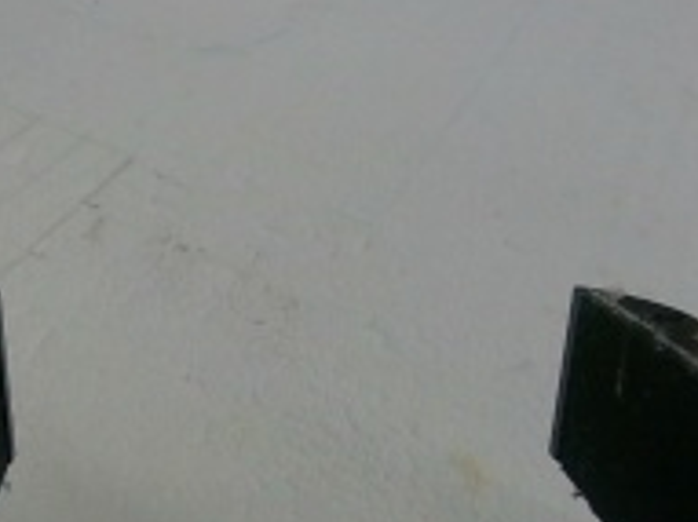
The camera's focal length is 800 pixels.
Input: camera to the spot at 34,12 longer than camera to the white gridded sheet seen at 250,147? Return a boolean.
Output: true
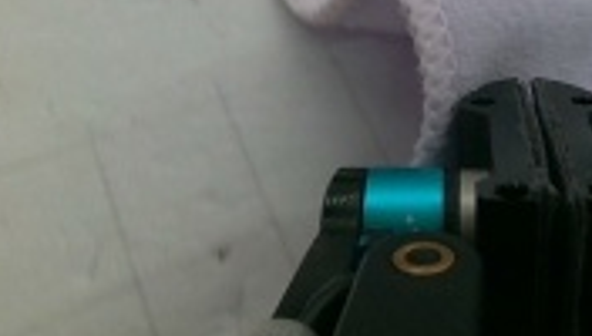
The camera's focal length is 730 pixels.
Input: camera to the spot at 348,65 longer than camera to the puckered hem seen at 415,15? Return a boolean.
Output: true
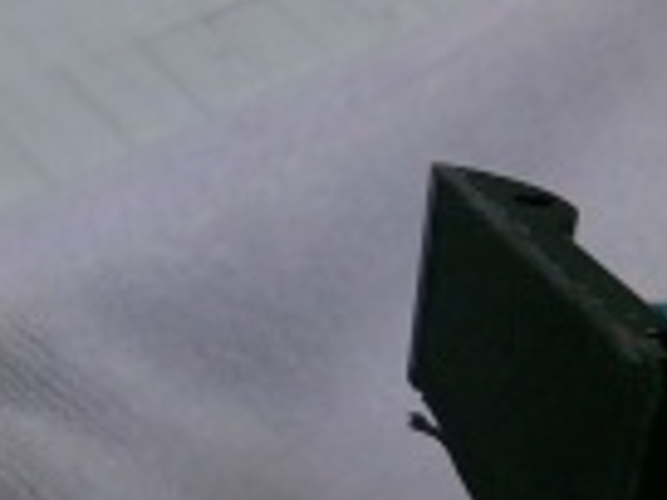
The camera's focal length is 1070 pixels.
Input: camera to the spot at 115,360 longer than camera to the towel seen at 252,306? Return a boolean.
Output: false
